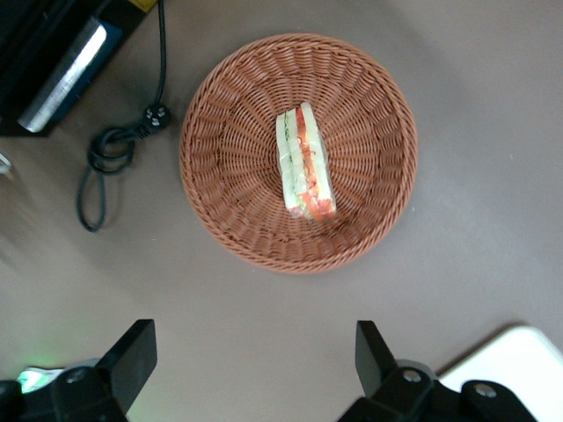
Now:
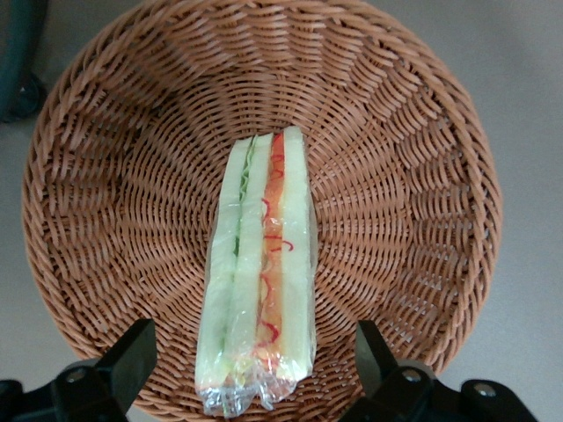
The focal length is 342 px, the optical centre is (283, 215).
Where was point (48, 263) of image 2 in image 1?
[198, 195]
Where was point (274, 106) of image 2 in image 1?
[293, 94]
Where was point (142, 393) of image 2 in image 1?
[253, 255]
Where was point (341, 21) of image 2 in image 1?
[318, 47]
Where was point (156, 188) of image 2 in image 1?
[238, 150]
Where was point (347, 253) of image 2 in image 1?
[345, 163]
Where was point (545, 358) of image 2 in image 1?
[472, 204]
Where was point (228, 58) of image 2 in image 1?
[265, 75]
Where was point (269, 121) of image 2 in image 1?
[292, 102]
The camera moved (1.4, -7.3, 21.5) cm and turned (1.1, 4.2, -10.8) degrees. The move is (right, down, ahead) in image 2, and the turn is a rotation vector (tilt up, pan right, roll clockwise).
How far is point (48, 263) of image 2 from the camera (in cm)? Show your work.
Same point in image 1: (198, 195)
Lens distortion: small
Corrected for the turn = (198, 195) rotated by (-1.1, -4.2, 10.8) degrees = (176, 183)
Parallax in x = 176 − 48 = 128 px
Pixels from centre = 176 − 283 = -107 px
Depth = (focal length × move right − pixels from centre × move ahead) ÷ parallax = (342 × 1.4 − (-107) × 21.5) ÷ 128 = (478.8 − (-2300.5)) ÷ 128 = 2779.3 ÷ 128 = 21.7 cm
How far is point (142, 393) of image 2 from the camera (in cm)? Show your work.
Same point in image 1: (253, 255)
Lens distortion: small
Corrected for the turn = (253, 255) rotated by (-1.1, -4.2, 10.8) degrees = (220, 253)
Parallax in y = 253 − 393 = -140 px
Pixels from centre = 253 − 215 = 38 px
Depth = (focal length × move down − pixels from centre × move ahead) ÷ parallax = (342 × (-7.3) − 38 × 21.5) ÷ (-140) = (-2496.6 − 817) ÷ (-140) = -3313.6 ÷ (-140) = 23.7 cm
